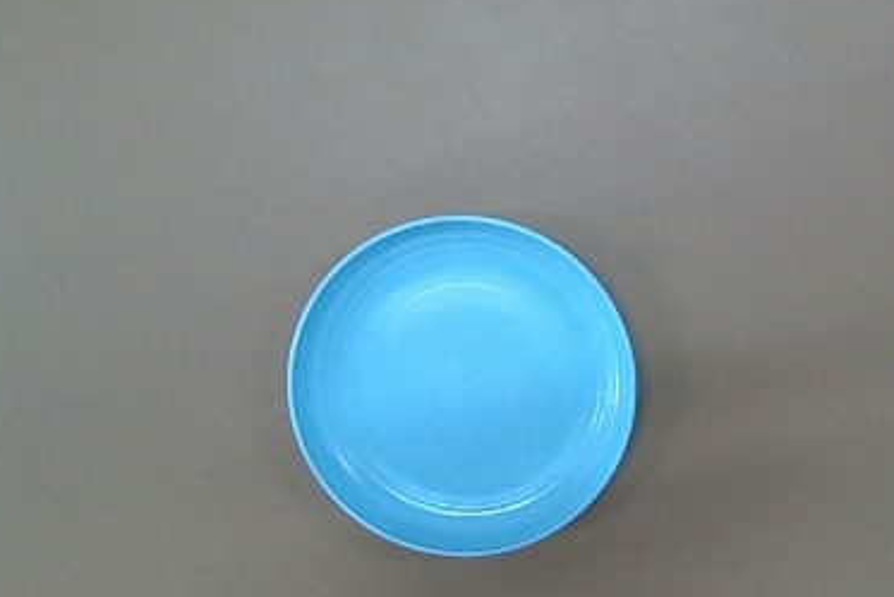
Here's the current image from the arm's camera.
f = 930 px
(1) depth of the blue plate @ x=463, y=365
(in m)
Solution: Roughly 0.543 meters from the viewpoint.
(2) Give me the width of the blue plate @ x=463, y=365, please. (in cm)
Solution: About 19.5 centimeters.
